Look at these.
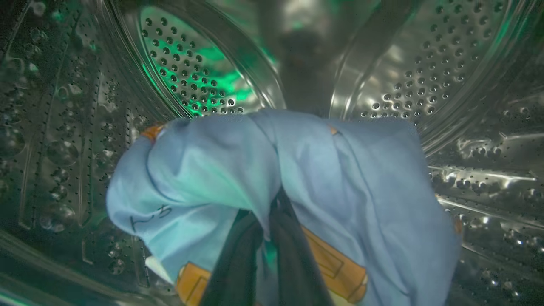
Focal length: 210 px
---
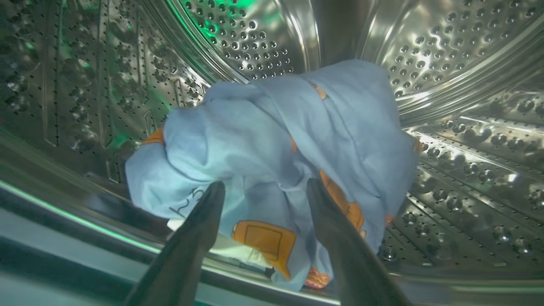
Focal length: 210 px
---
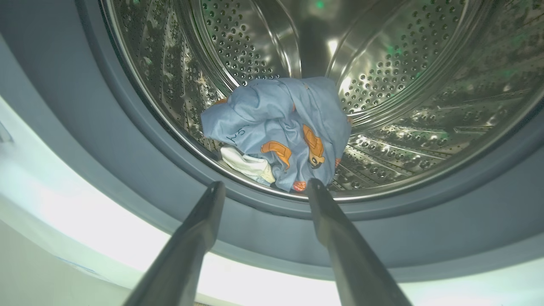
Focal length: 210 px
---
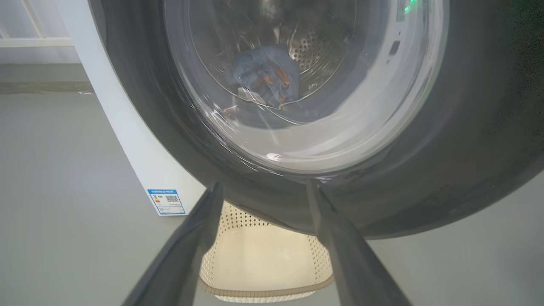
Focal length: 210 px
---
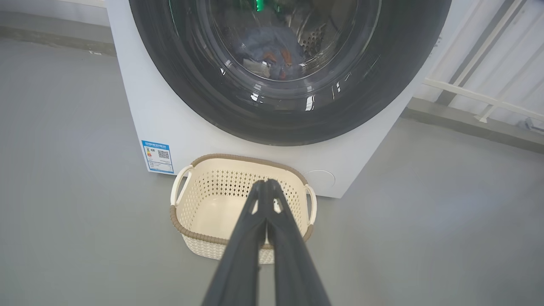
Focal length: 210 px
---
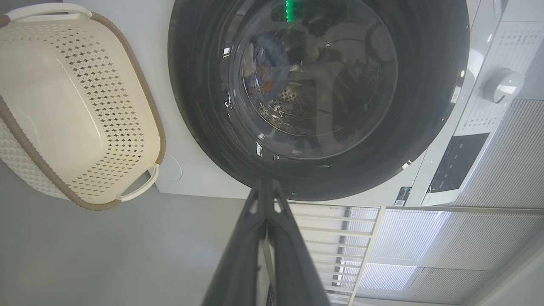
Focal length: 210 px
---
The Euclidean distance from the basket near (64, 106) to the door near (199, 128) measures 24.5 centimeters.
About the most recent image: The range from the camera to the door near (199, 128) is 38.2 centimeters.
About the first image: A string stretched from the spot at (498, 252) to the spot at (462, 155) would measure 10.5 centimeters.
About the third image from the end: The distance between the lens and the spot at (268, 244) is 50.5 centimeters.
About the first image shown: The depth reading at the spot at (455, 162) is 23.9 centimeters.
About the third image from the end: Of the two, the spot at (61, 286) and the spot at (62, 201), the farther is the spot at (62, 201).
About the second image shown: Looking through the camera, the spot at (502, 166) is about 18.6 centimeters away.
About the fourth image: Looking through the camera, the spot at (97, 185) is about 58.7 centimeters away.
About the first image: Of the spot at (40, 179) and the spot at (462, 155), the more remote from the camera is the spot at (462, 155).
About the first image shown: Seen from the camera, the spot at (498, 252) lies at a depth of 17.6 centimeters.
